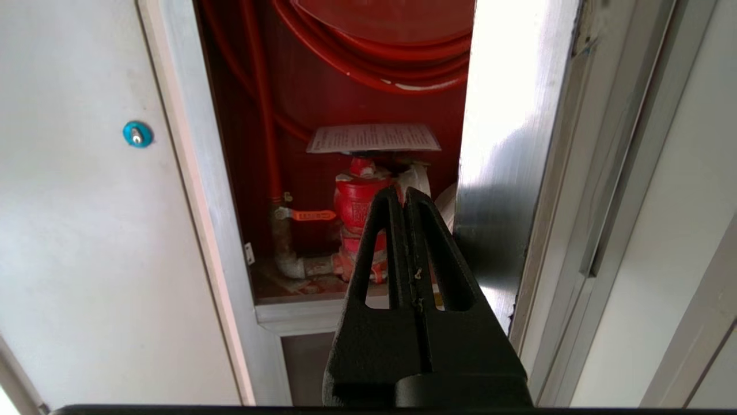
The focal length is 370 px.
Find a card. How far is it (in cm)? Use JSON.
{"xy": [372, 138], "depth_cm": 59.0}
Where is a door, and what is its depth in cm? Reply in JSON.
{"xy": [688, 184], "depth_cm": 52.1}
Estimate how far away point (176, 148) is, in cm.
73.0
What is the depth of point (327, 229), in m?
0.764
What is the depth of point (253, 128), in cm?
63.8
